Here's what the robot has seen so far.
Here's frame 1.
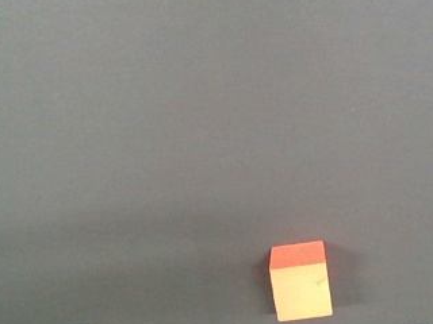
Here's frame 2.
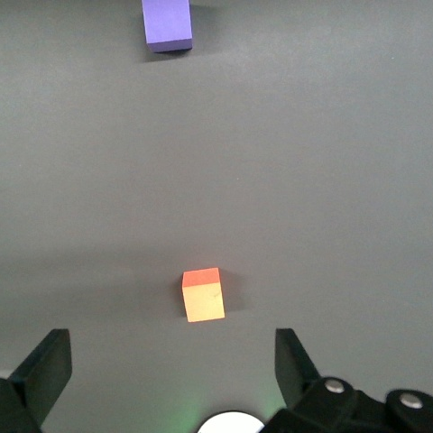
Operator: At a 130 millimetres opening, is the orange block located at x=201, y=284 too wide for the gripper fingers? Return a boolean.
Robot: false
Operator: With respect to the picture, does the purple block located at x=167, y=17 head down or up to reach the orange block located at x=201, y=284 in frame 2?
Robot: down
